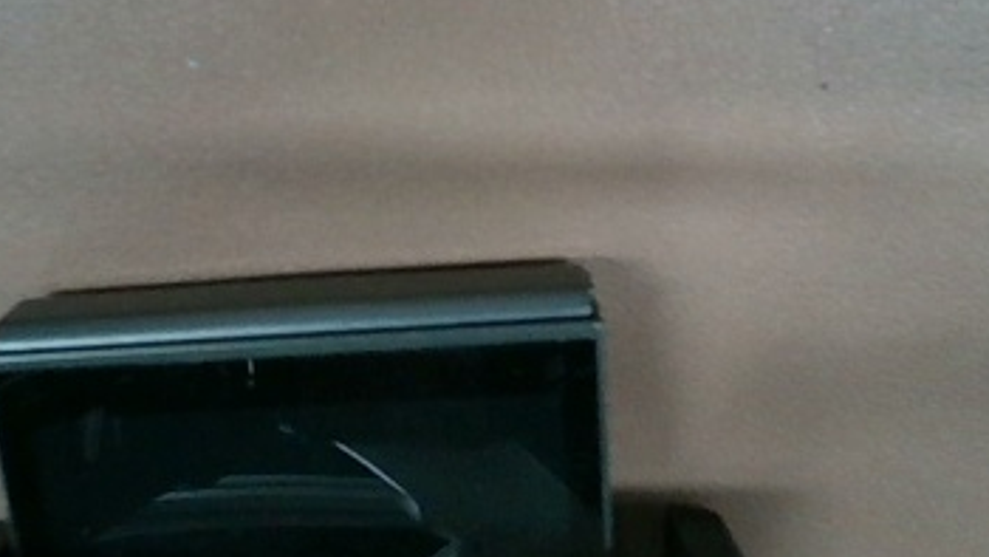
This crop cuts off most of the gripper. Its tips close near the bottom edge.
Report the depth value at the small squarish black phone at (303, 552). Measure in centimetres. Roughly is fine. Digits only. 13
